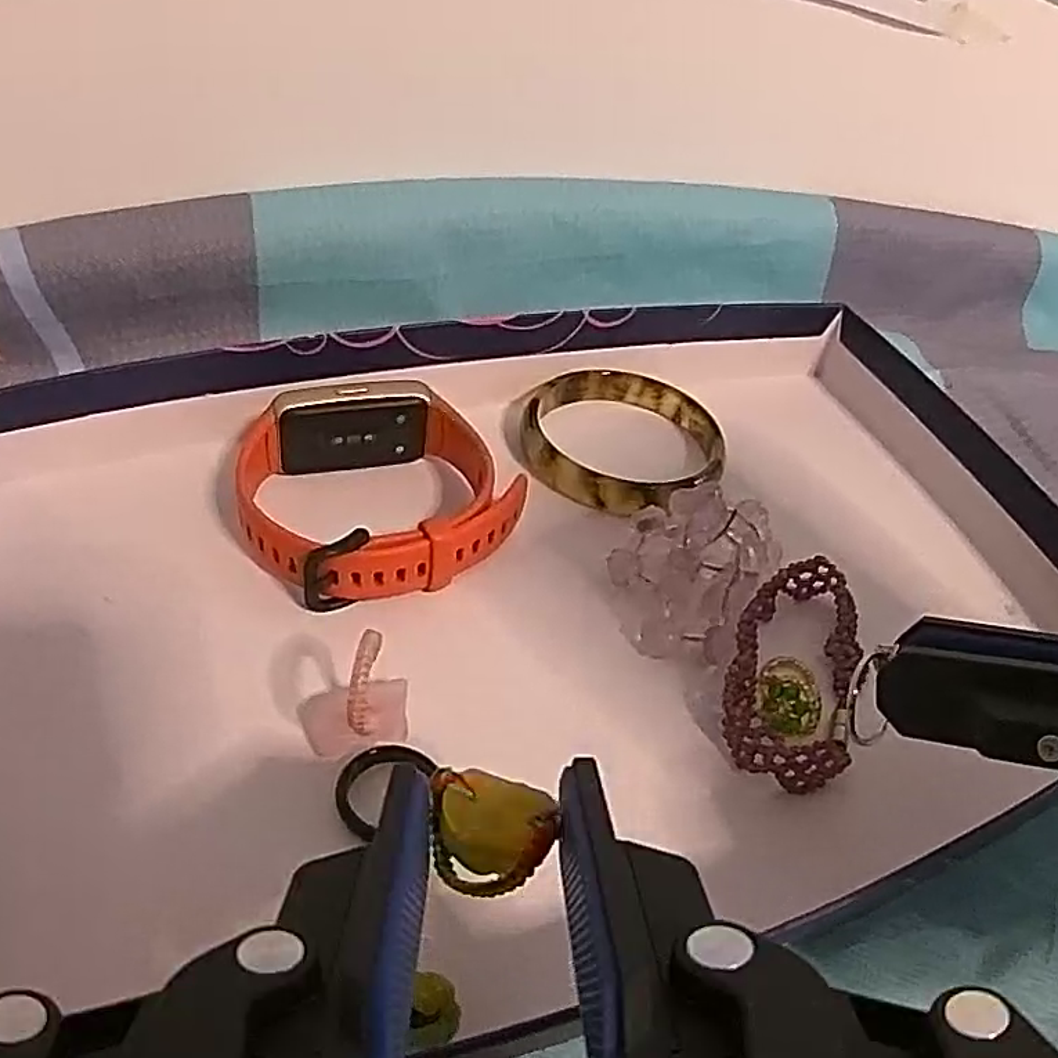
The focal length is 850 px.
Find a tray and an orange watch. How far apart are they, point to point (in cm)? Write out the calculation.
Tray: pixel (100, 670), depth ≈ 17.6 cm
Orange watch: pixel (376, 419), depth ≈ 22.3 cm
Gap in the image plane ≈ 8.5 cm
Depth gap = 22.3 − 17.6 = 4.7 cm
Total distance = √(gap in the image plane² + depth gap²) = √(8.5² + 4.7²) = 9.7 cm
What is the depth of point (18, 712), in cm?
16.6
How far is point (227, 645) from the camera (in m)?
0.186
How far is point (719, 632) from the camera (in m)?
0.197
